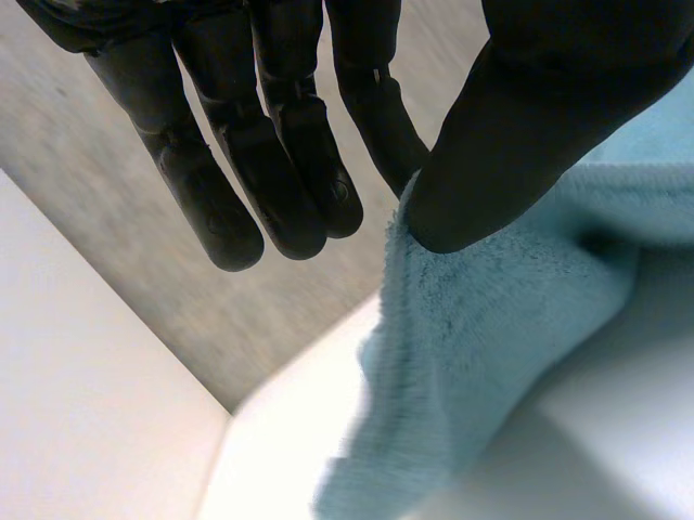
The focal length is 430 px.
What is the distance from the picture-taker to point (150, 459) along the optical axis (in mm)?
410

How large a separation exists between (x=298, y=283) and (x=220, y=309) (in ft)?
0.381

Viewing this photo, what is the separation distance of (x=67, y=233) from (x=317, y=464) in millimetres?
462

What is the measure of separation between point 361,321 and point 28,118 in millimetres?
503

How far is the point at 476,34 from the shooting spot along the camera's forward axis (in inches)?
22.84

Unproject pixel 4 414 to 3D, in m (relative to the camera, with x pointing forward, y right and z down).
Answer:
(0.319, -0.259, 0.114)

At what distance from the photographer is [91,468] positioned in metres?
0.349

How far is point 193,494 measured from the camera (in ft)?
1.389

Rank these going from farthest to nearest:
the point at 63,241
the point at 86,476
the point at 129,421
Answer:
the point at 63,241 → the point at 129,421 → the point at 86,476

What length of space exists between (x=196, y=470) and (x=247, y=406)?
5.28 inches

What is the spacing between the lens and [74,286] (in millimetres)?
498

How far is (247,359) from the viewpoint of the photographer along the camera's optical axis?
615mm

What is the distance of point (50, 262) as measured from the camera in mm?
490

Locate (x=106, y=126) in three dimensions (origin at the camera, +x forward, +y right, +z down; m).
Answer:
(0.552, -0.315, -0.180)

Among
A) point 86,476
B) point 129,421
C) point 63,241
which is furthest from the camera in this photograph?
point 63,241

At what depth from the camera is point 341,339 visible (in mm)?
557

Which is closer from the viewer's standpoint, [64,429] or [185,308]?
[64,429]

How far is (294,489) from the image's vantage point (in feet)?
1.071

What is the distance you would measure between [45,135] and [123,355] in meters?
0.308

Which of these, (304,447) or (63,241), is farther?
(63,241)

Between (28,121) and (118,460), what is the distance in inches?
17.51

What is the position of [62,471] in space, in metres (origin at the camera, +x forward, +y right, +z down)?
(0.325, -0.220, 0.161)

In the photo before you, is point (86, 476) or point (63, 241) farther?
point (63, 241)
